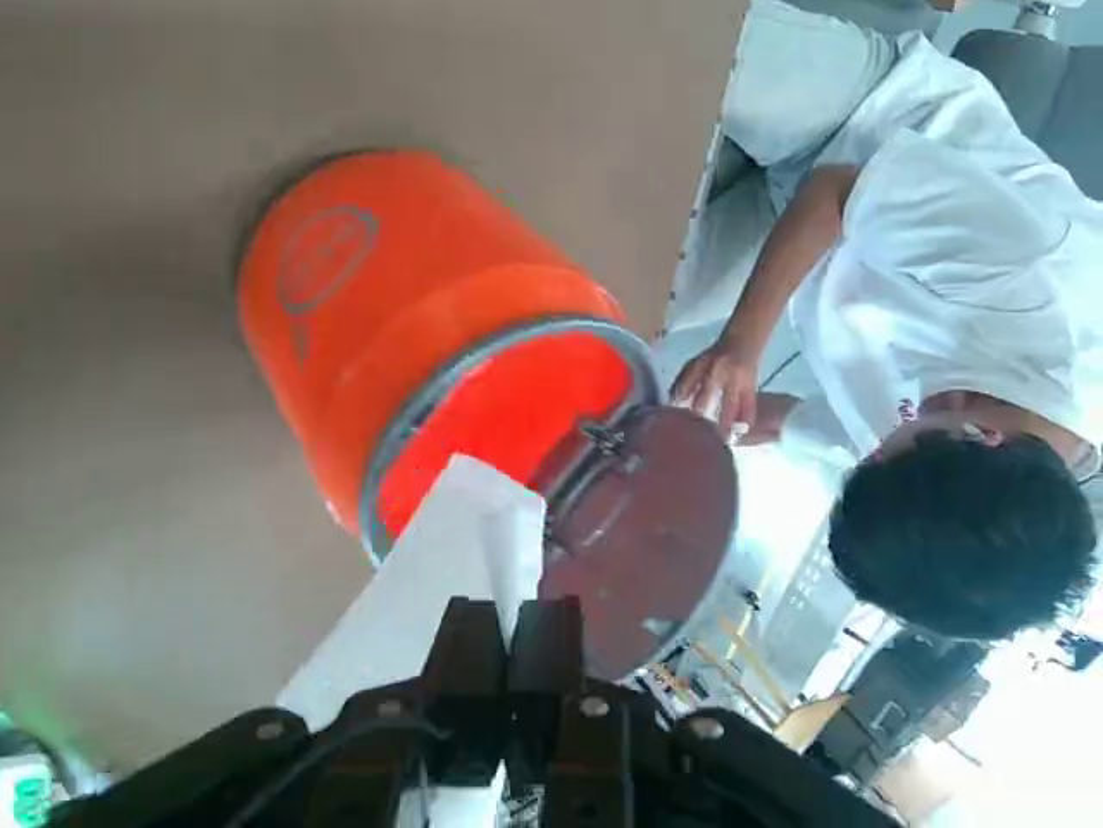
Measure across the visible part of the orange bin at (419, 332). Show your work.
Real span ≈ 16.1 cm
Edge pixels: (276, 398), (562, 256)
Apparent span = √((562 - 276)² + (398 - 256)²) = 319 px
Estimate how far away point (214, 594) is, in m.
0.53
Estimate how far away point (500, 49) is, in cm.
40.3
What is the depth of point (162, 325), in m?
0.39
